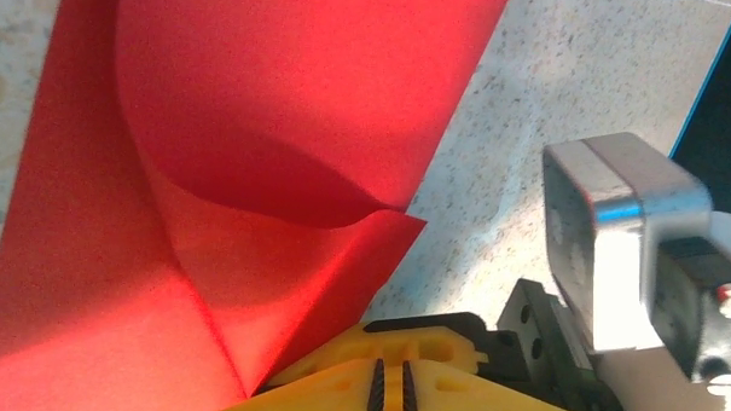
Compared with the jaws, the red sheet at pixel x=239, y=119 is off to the left.
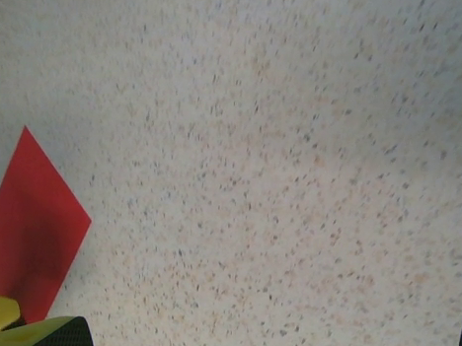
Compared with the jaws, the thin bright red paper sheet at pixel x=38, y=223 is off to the left.
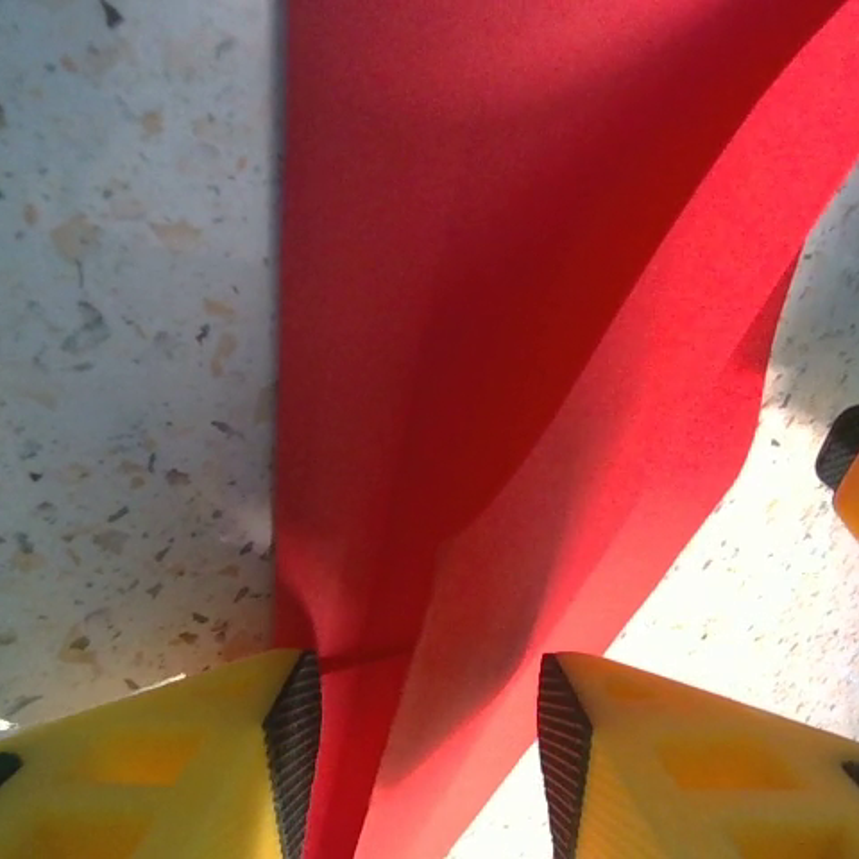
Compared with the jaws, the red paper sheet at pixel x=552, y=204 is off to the right.
